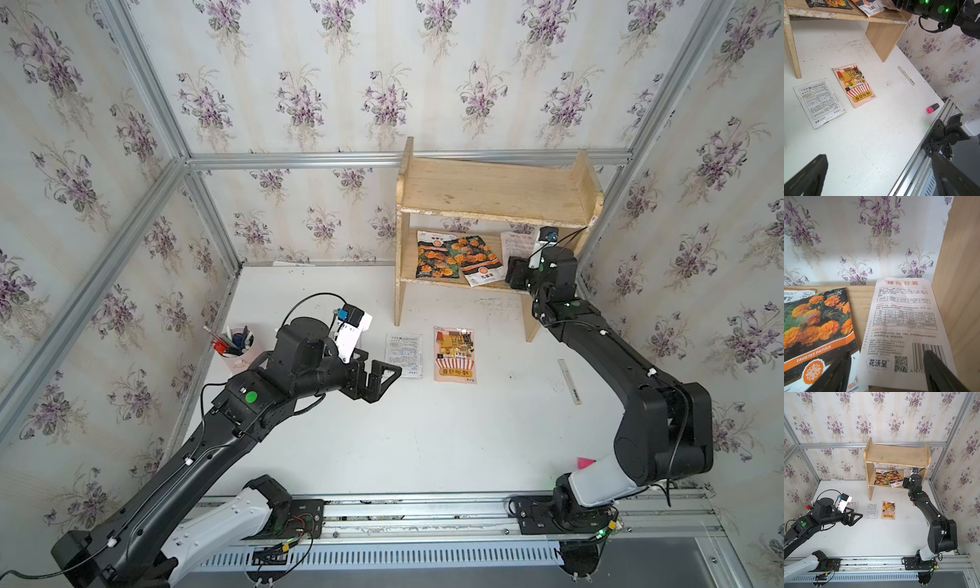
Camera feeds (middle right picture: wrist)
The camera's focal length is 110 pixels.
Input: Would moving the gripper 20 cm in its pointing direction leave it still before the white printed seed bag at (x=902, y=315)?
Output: No.
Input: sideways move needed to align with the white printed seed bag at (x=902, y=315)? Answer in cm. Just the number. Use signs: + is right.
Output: +2.6
